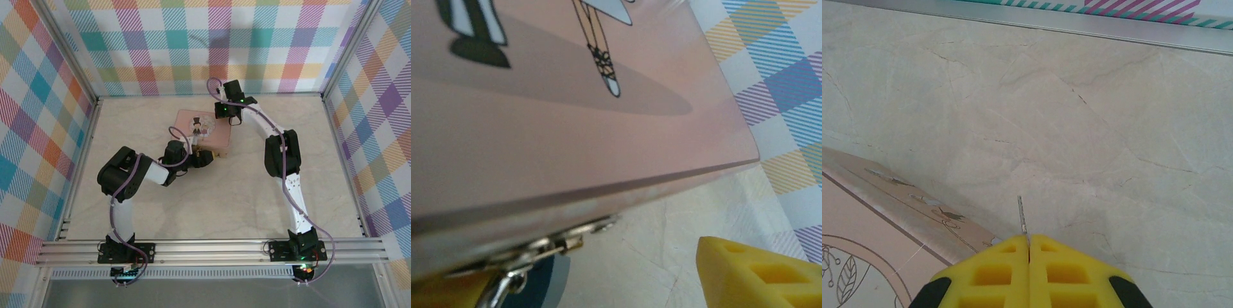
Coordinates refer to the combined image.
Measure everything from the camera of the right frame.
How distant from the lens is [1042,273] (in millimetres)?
66

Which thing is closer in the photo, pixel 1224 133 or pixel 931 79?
pixel 1224 133

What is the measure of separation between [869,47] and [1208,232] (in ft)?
1.092

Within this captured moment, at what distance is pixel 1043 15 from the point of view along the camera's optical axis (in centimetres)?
22.9

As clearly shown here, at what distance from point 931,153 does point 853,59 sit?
150 millimetres

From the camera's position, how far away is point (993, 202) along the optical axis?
18.6 centimetres

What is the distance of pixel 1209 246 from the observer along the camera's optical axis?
15.0 cm

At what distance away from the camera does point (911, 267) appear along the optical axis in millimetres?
106

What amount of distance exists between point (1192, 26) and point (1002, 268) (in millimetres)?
231

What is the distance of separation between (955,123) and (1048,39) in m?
0.106

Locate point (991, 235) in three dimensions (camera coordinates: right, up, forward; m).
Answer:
(-0.022, -0.054, 0.169)

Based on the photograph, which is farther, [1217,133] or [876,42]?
[876,42]

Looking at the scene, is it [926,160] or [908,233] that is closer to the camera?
[908,233]

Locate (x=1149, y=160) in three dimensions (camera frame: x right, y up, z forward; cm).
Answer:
(8.5, -0.4, 17.0)

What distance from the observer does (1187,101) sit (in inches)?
6.89

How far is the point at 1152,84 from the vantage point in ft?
0.603

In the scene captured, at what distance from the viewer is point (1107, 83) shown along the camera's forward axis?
0.192 meters
